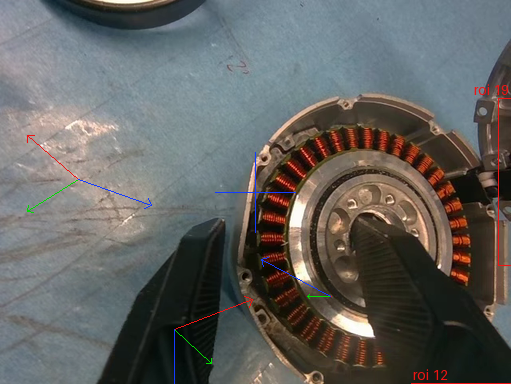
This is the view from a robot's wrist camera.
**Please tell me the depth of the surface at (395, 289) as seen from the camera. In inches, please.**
2.9

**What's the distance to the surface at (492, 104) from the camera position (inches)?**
4.4

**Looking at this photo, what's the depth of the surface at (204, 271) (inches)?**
2.8

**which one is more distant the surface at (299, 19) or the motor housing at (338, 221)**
surface at (299, 19)

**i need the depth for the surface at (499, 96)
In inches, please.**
4.4

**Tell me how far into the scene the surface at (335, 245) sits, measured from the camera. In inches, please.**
4.1

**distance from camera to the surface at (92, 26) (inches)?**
4.7

